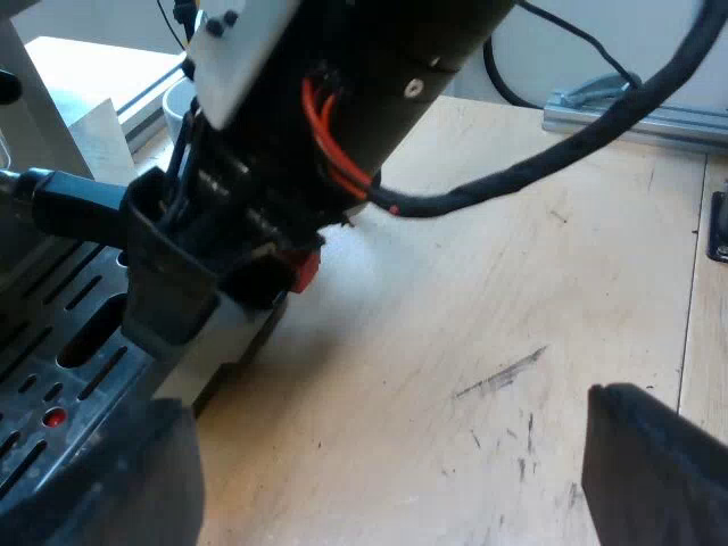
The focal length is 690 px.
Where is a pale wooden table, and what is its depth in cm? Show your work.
Location: (477, 295)
Opposite edges: (267, 343), (685, 343)
Size in the image = 685 - 267 = 418 px
True size ≈ 25.4 cm
Depth = focal length × true size / size in the image = 690 × 25.4 / 418 = 41.9 cm
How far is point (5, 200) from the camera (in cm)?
28.9
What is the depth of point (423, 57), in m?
0.19
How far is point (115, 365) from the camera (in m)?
0.35
